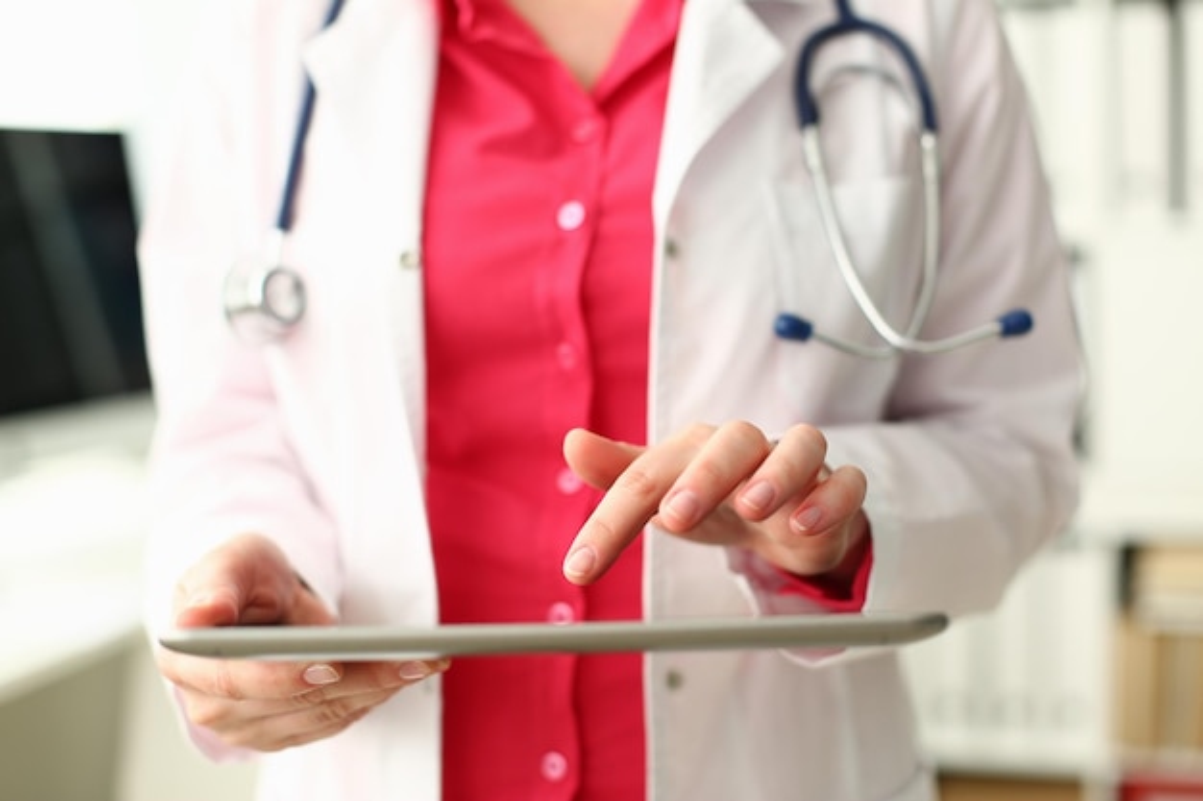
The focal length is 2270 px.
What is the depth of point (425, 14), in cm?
99.8
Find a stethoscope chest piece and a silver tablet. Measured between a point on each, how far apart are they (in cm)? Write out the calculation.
Stethoscope chest piece: at (264, 302), depth ≈ 95.2 cm
Silver tablet: at (552, 636), depth ≈ 66.8 cm
Gap across the image ≈ 16.9 cm
Depth gap = 95.2 − 66.8 = 28.4 cm
Straight-line distance = √(gap across the image² + depth gap²) = √(16.9² + 28.4²) = 33.0 cm
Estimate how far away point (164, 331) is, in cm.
101.4
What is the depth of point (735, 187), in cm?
94.3
